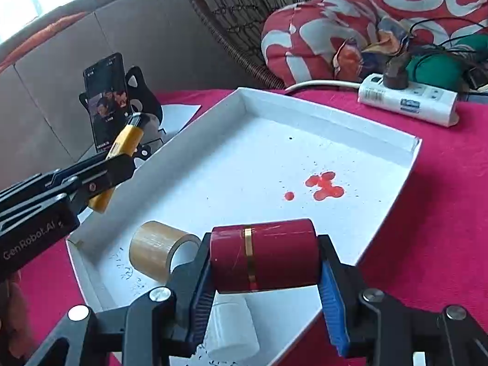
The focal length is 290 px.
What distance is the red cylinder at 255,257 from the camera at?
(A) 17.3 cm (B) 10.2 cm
B
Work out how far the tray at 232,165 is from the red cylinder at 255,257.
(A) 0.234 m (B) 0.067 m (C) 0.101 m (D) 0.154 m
A
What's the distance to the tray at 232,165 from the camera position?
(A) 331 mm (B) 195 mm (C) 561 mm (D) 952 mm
A
